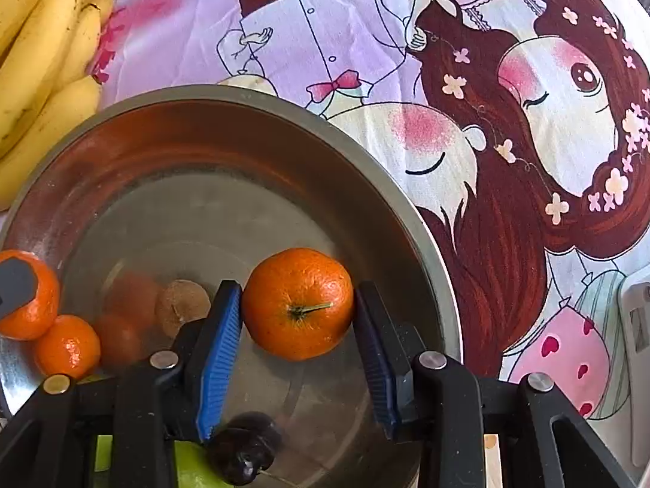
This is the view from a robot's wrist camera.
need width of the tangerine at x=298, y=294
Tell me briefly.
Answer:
Around 1.3 inches, I'd say.
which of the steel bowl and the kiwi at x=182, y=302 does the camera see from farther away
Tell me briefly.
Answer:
I'd go with the steel bowl.
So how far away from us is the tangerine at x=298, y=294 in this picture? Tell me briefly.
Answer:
I'd say 4.2 inches.
